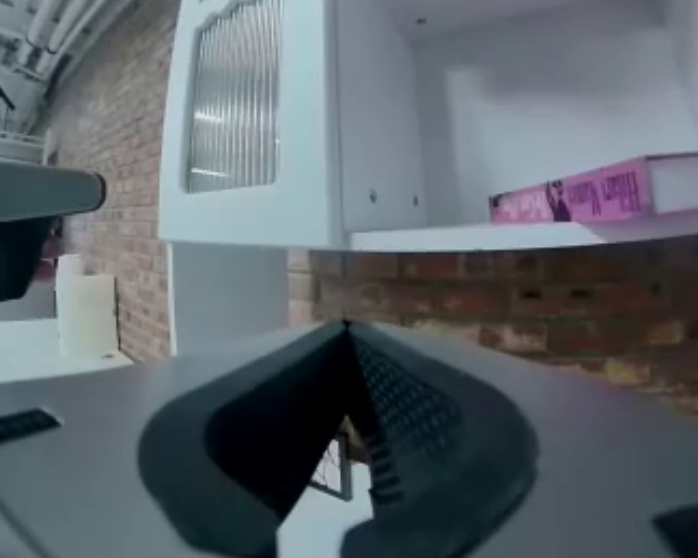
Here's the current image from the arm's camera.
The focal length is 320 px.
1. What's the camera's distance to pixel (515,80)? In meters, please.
0.367 meters.
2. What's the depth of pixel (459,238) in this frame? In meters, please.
0.227 meters.
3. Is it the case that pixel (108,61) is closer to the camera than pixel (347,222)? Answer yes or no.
No.
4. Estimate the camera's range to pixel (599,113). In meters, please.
0.324 meters.
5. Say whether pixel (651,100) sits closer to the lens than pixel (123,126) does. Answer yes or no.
Yes.
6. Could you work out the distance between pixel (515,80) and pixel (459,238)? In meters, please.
0.318 meters.
